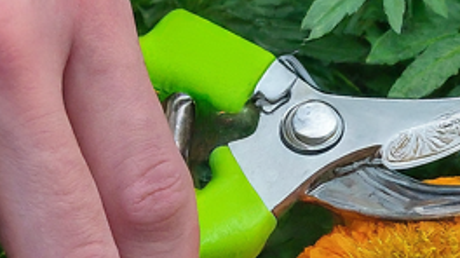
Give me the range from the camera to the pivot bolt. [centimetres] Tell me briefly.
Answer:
36.3 centimeters from the camera.
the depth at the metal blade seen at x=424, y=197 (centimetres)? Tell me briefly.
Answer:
Looks like 35.9 centimeters.
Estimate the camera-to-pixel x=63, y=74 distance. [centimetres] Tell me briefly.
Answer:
The camera is 32.5 centimeters from pixel x=63, y=74.
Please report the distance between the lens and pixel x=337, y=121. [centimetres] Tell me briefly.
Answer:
Looks like 36.4 centimeters.
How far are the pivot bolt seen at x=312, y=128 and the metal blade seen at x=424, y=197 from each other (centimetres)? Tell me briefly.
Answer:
3.1 centimeters
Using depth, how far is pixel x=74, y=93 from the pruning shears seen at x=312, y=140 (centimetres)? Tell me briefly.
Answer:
Roughly 6.2 centimeters in a straight line.
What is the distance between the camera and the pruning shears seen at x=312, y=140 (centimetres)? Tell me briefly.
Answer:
Around 36.3 centimeters.
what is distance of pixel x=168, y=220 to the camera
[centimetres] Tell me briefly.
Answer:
About 32.4 centimeters from the camera.
